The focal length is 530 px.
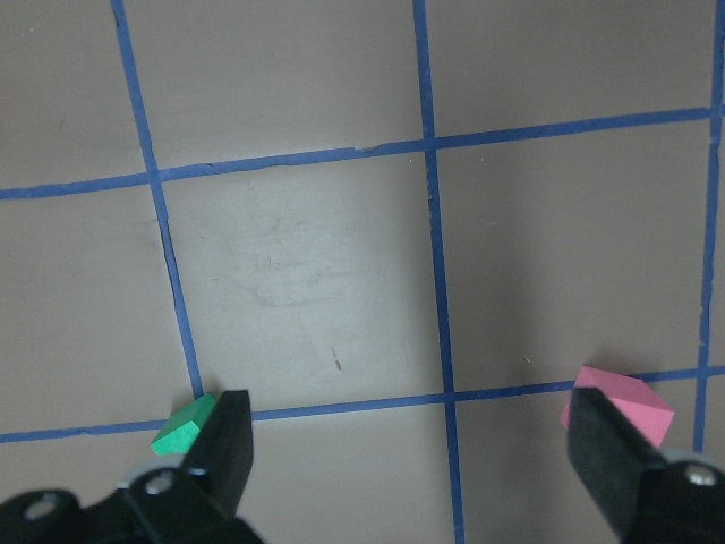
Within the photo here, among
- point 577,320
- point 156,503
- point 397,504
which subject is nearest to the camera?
point 156,503

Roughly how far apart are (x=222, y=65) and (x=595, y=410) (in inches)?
16.01

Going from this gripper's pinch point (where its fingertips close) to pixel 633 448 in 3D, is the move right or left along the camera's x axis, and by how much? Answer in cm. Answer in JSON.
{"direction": "right", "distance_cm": 4.3}

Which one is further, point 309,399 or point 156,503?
point 309,399

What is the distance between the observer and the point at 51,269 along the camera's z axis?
1.572ft

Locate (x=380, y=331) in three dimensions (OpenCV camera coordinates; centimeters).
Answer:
(0.8, 5.7, 49.3)

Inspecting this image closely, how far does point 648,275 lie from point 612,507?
412 mm

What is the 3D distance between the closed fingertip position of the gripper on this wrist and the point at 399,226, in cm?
31.8

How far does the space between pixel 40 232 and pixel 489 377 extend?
43.1 cm

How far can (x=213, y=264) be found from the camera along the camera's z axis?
47.7 centimetres

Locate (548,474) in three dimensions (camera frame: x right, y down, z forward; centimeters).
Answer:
(17.8, 20.4, 53.0)

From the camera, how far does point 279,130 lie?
1.466ft

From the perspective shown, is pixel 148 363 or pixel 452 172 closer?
pixel 452 172

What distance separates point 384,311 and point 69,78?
33.1 cm

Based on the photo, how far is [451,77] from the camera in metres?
0.43

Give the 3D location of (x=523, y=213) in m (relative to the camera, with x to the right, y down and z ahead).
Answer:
(0.133, -0.050, 0.463)

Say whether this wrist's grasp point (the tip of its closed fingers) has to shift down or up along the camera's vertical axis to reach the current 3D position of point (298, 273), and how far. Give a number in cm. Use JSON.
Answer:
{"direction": "up", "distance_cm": 3.6}

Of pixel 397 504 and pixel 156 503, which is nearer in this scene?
pixel 156 503

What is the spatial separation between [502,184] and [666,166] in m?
0.14

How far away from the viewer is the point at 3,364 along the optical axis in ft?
1.65

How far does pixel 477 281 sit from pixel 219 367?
25.5 centimetres

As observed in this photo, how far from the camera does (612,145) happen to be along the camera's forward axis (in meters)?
0.45

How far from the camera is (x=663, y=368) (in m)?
0.50

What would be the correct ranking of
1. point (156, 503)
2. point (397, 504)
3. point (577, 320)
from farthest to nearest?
point (397, 504) → point (577, 320) → point (156, 503)

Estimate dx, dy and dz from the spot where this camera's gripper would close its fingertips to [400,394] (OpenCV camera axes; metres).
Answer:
(0.016, 0.081, 0.350)

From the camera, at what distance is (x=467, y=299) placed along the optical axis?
48.4cm

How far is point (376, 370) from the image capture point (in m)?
0.50
